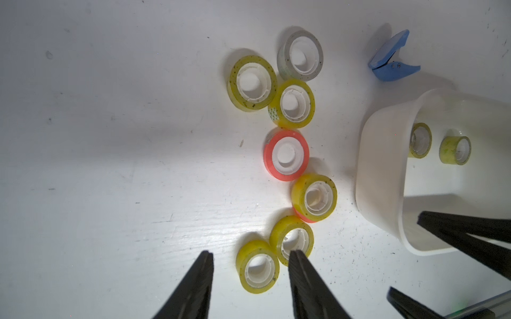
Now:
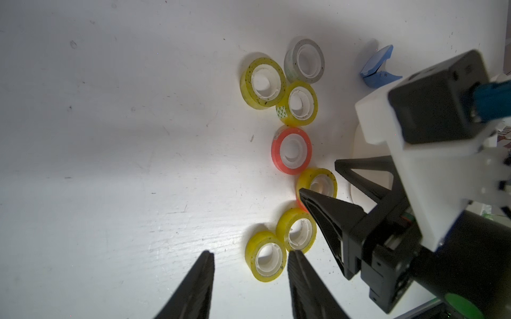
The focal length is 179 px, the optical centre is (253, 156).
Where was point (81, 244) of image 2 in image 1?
[68, 253]
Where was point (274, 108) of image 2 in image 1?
[266, 109]
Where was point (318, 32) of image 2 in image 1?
[318, 20]
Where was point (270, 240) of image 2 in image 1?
[260, 251]
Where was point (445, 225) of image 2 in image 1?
moved
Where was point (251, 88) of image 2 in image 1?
[237, 91]
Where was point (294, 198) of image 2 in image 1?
[289, 205]
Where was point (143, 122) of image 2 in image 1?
[124, 131]
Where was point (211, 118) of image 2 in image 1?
[196, 123]
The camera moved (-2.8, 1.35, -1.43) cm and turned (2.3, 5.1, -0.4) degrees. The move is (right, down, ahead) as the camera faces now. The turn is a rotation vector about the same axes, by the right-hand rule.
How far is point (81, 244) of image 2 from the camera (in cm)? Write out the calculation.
Match in image 1: (68, 253)
Lens distortion: small, but non-square pixels can throw off triangulation
Depth by eye ≈ 15.0 cm
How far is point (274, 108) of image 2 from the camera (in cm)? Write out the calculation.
Match in image 1: (266, 109)
Lens distortion: small
Corrected for the turn = (266, 109) rotated by (-2.3, -5.1, 0.4) degrees = (250, 117)
Parallax in x = 250 - 274 = -24 px
Pixels from centre = 250 - 253 = -3 px
Depth = (focal length · move right - pixels from centre · move ahead) / parallax = (179 · (-2.8) - (-3) · (-1.43)) / (-24) = (-501.2 - 4.29) / (-24) = -505.49 / (-24) = 21.1 cm
